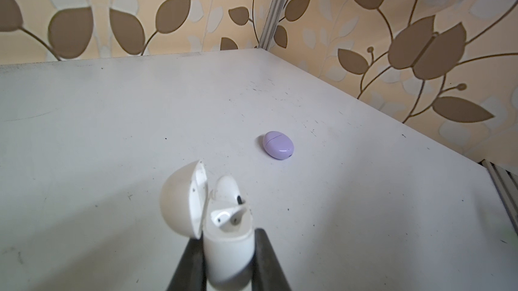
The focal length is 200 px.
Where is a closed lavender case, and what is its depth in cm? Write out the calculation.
Location: (278, 145)
Endpoints: (262, 137), (292, 153)
Size in the image = sqrt((292 - 262)^2 + (153 - 137)^2) = 34 px
Physical size ≈ 5.0 cm
Depth = focal length * physical size / size in the image = 200 * 5.0 / 34 = 29.4 cm
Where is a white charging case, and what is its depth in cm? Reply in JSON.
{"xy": [229, 260], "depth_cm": 7.3}
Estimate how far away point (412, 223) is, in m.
0.281
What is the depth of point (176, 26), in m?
0.536
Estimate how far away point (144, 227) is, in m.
0.189
